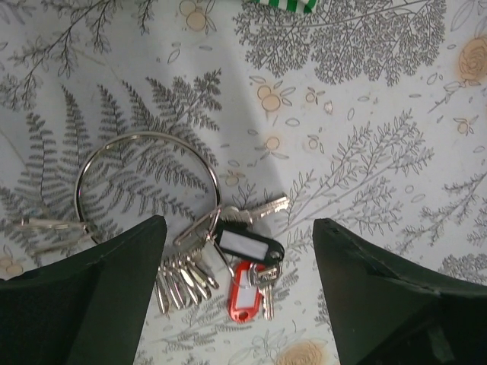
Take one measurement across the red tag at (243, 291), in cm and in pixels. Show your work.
True size: about 2.2 cm
Endpoints: (230, 290), (260, 294)
Size in pixels = sqrt((260 - 230)^2 + (294 - 290)^2) = 30 px
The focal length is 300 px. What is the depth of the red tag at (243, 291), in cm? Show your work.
Distance from the camera = focal length * true size / size in pixels = 300 * 2.2 / 30 = 22.0 cm
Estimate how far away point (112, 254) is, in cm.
9.2
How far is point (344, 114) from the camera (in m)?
0.186
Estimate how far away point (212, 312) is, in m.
0.207
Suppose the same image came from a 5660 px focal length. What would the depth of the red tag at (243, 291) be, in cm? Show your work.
Distance from the camera = focal length * true size / size in pixels = 5660 * 2.2 / 30 = 415.1 cm
